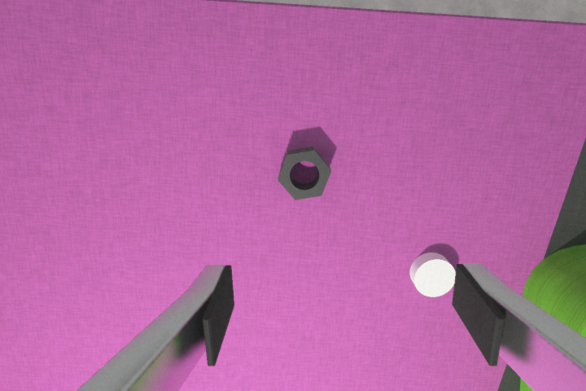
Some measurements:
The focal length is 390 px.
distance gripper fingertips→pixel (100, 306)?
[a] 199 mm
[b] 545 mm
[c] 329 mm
[c]
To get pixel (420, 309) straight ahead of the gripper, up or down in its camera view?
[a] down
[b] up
[a]
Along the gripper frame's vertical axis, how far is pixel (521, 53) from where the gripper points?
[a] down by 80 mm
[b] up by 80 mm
[b]
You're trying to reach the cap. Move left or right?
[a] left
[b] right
[b]
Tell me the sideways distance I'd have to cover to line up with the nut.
left by 9 mm
